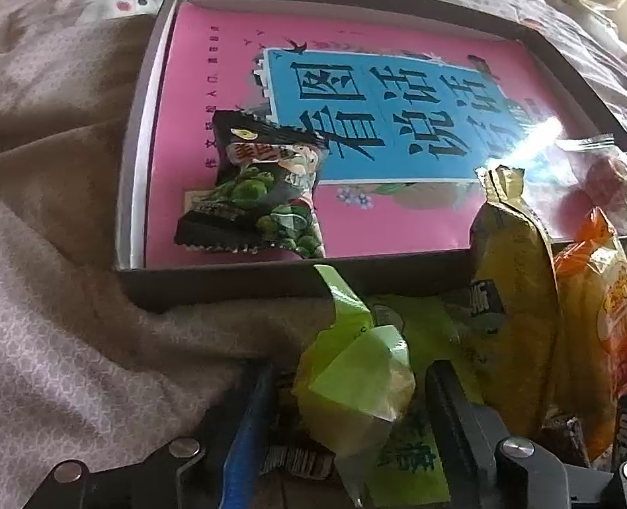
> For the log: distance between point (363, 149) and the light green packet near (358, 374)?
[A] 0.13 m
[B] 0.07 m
A
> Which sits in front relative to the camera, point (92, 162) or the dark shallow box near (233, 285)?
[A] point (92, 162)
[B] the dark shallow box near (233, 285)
B
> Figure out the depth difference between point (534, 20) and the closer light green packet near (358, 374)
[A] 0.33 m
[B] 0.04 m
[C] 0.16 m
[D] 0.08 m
A
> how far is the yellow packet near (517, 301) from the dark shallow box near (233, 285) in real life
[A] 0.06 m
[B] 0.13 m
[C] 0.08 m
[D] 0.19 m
C
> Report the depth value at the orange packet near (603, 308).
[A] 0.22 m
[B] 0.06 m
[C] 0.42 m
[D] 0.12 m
D
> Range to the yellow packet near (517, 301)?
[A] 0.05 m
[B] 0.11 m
B
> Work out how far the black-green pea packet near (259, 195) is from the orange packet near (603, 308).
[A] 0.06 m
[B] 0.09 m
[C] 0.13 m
C
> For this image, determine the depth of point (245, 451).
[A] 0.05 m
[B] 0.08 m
B
